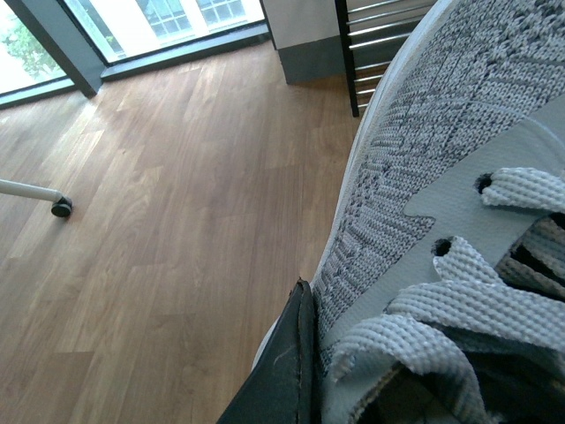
What's the distance between point (234, 84) and the caster wheel at (61, 207)?
a. 62.4 cm
b. 103.5 cm
a
How far do you reckon point (453, 118) is from point (42, 160)?
a. 29.9 cm
b. 315.6 cm
c. 65.6 cm
d. 143.9 cm
d
I need the actual distance from point (439, 118) to point (539, 162), not the on-screen one.
a. 1.2 cm
b. 4.5 cm
c. 2.3 cm
d. 8.8 cm
c
Can you see whether the caster wheel at (61, 207) or point (42, 160) is farther from the camera?
a. the caster wheel at (61, 207)
b. point (42, 160)
b
How far does point (347, 218) sit from point (440, 59)?
a. 4.6 cm
b. 6.5 cm
c. 3.2 cm
d. 9.3 cm
a
Does point (539, 162) sit beyond the 4 cm mark from the camera?
a. Yes
b. No
a
Depth-wise, point (234, 84) or point (440, 59): which comes first?
a. point (234, 84)
b. point (440, 59)
b
